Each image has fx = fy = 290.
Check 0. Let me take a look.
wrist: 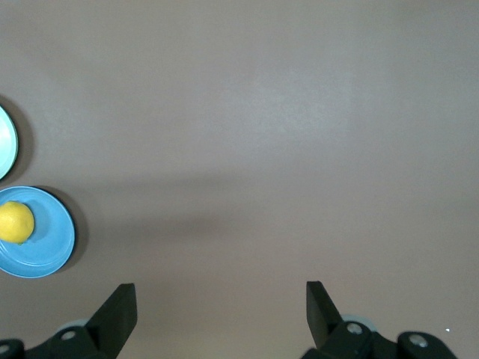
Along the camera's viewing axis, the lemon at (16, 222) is 556 mm out.
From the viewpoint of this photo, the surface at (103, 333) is 114 mm away.
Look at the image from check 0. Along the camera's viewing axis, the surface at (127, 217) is 612 mm out.
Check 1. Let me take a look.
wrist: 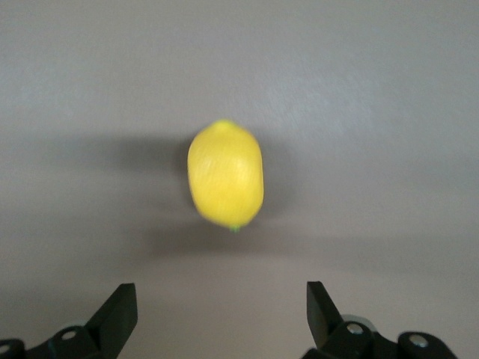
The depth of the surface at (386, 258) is 272 mm.
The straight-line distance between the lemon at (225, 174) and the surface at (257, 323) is 173 mm.
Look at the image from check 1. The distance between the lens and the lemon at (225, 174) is 203 mm.
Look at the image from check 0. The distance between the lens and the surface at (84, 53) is 564 mm.
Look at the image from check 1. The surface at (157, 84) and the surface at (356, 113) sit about 173 mm from each other.
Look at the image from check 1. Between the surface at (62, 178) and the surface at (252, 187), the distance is 182 mm.
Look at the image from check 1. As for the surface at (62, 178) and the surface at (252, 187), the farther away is the surface at (62, 178).
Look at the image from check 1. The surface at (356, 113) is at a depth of 248 mm.
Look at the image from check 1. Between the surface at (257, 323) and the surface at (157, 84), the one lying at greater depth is the surface at (257, 323).
